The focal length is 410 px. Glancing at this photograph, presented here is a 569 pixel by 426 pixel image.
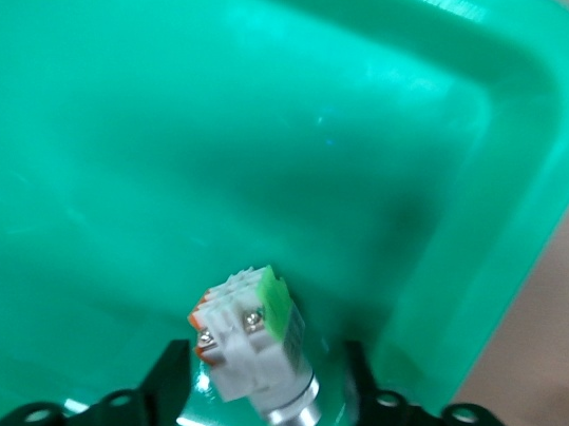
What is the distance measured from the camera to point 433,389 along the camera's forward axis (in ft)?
0.486

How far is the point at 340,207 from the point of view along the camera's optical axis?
0.160 meters

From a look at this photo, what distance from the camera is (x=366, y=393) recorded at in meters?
0.118

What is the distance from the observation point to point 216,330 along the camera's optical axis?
0.483ft

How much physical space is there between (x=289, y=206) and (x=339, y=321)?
55 mm

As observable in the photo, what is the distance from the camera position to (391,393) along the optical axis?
0.115m

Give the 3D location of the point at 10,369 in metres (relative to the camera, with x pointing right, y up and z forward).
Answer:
(-0.140, -0.080, 0.211)

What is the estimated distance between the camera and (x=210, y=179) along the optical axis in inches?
6.45

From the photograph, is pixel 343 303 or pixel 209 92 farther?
pixel 343 303

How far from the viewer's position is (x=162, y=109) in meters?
0.157

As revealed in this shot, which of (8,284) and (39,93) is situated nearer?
(39,93)

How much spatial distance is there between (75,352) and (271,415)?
10.8 cm

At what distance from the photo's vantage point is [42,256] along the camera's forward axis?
187mm

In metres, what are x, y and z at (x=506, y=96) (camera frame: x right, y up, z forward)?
(0.074, 0.039, 0.133)

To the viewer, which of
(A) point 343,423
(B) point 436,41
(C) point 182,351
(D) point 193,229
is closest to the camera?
(B) point 436,41

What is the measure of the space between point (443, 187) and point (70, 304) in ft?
0.570

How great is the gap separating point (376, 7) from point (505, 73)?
0.045m

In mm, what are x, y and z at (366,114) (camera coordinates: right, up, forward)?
(30, 36, 147)

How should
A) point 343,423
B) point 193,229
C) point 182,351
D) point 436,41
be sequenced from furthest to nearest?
point 343,423
point 193,229
point 182,351
point 436,41

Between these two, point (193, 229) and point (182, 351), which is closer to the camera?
point (182, 351)

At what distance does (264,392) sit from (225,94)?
4.42 inches

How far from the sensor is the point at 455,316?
14.0 centimetres

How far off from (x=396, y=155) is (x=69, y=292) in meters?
0.158
